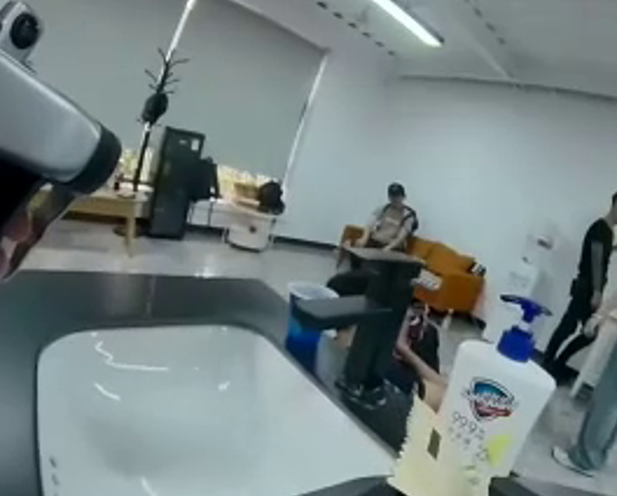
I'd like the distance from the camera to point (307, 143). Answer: 4.6 m
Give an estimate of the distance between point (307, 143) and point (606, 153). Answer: 3.5 m
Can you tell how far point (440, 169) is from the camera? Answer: 3.9 m
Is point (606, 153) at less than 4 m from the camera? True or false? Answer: true
